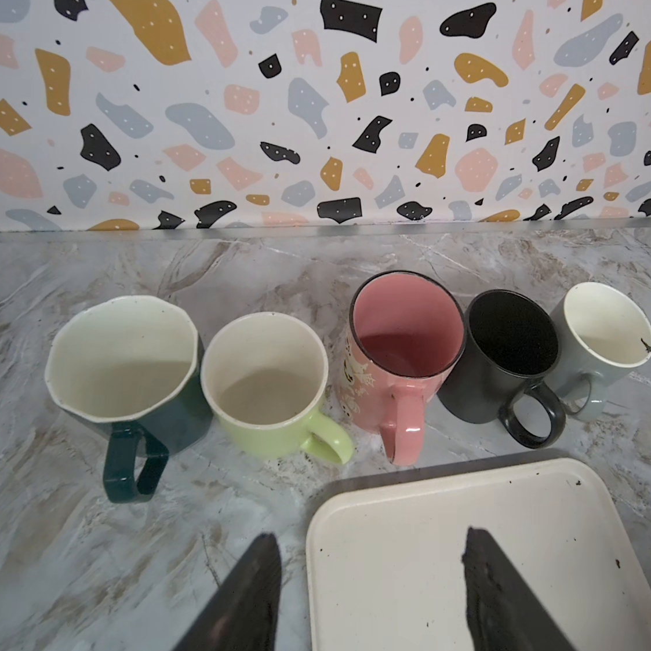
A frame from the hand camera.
1. If a person described the handle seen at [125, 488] as being to the left of the light green mug here, did they get it right?
Yes
2. Which way do you tap the light green mug, right or left in this view, to close the gap between it and the handle?
Left
3. A graduated filter darkens the photo progressively toward its bottom edge. Which of the handle or the light green mug gets darkened more?
The handle
4. Counting pixel rows from the top of the image, which of the handle or the light green mug has the higher row index?
The handle
